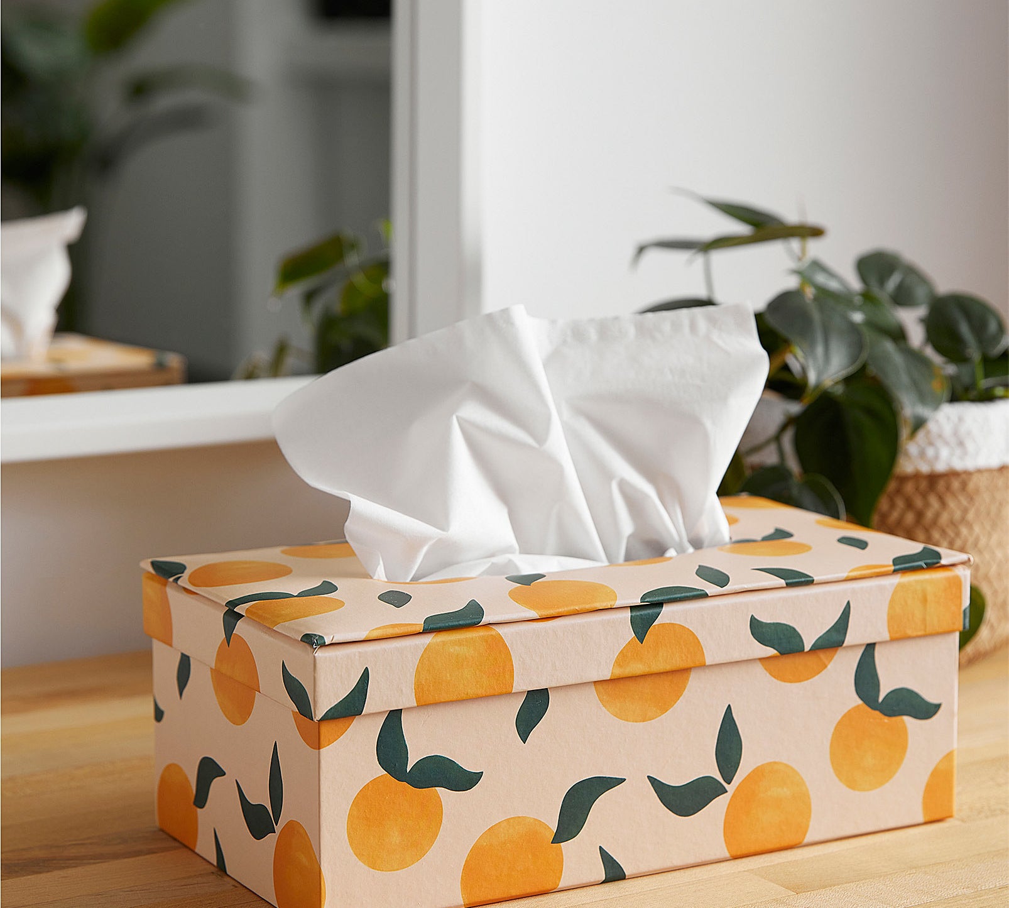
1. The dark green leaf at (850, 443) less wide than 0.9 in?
No.
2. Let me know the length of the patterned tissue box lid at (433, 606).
Probably 10.1 in.
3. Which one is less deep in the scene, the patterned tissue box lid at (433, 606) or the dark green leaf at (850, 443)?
Closer: the patterned tissue box lid
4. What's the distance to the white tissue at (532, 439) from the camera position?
The depth is 26.1 in.
